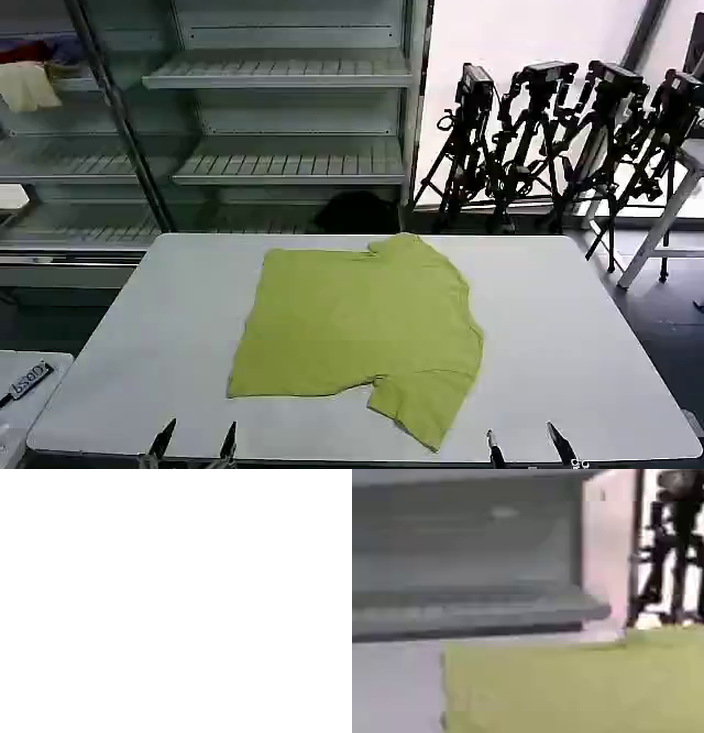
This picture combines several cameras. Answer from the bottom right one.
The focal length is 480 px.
[request] Next, the distance between the surface at 692,657 and the shirt at 659,720. A rough figure will do.
[reply] About 22 centimetres.
[request] Assess if the surface at 364,611 is at a larger distance from the camera than the surface at 371,510.
[reply] No.
[request] Find the distance between the surface at 558,720 and the camera. A rough figure will do.
[reply] About 48 centimetres.
[request] How far does the camera sit from the surface at 467,599? A rough figure will do.
[reply] About 139 centimetres.
